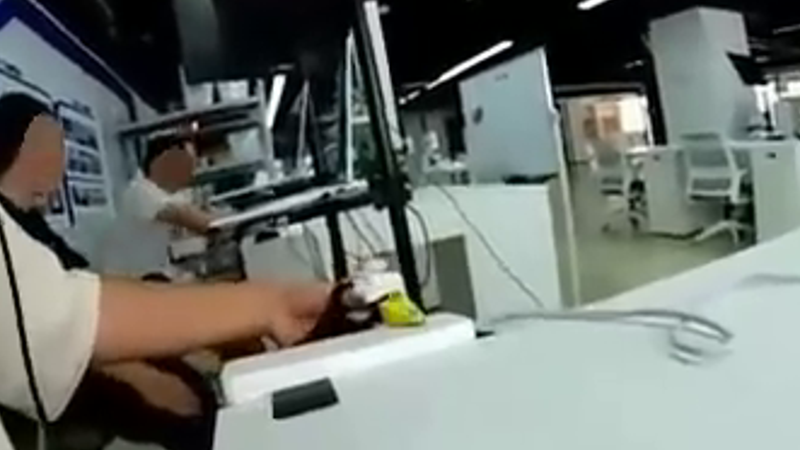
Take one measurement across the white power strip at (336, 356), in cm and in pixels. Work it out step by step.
Real size ~ 22.2 cm
Edges: (223, 387), (470, 320)
Apparent size = sqrt((470 - 223)**2 + (387 - 320)**2) = 256 px
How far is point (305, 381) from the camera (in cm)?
40.9
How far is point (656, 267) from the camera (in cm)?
322.9
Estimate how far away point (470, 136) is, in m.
3.063
